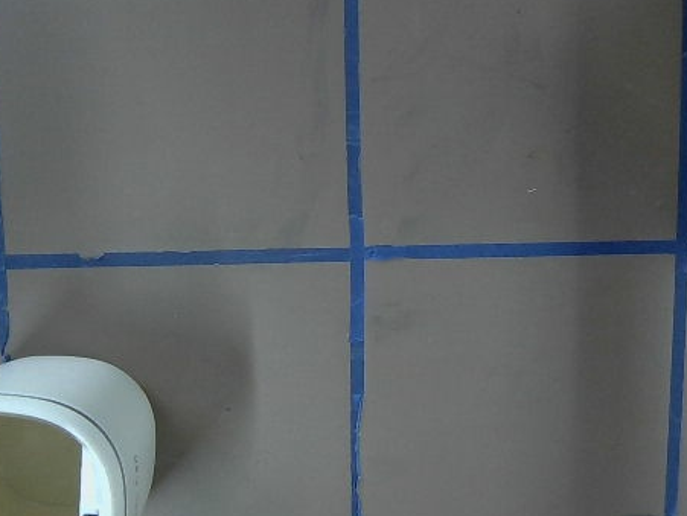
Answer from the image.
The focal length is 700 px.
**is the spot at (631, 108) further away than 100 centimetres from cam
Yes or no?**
no

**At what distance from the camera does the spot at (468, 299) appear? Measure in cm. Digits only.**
49.8

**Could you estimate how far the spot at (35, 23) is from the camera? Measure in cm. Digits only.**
46.3

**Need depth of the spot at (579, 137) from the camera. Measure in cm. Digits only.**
49.1

